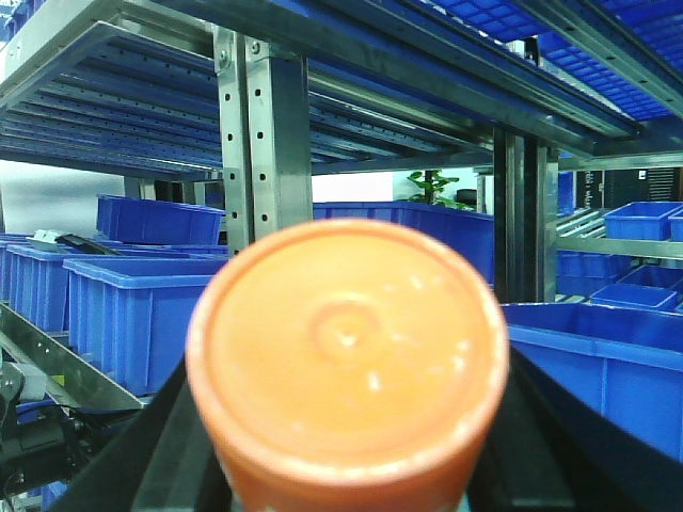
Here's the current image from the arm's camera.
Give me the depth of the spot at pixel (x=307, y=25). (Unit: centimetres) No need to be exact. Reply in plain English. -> The camera sees the spot at pixel (x=307, y=25) at a depth of 51 cm.
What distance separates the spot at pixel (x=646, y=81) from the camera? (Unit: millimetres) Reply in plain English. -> From where the picture was taken, the spot at pixel (x=646, y=81) is about 763 mm away.
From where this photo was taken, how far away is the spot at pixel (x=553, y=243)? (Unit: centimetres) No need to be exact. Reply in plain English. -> Along the camera's viewing axis, the spot at pixel (x=553, y=243) is 106 cm out.
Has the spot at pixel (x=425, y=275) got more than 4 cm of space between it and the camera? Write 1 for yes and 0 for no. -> 1
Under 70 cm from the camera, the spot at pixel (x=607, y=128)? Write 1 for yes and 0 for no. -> 0
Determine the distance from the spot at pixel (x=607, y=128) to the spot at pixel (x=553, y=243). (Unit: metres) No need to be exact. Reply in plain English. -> Measured point to point, the spot at pixel (x=607, y=128) and the spot at pixel (x=553, y=243) are 0.24 m apart.
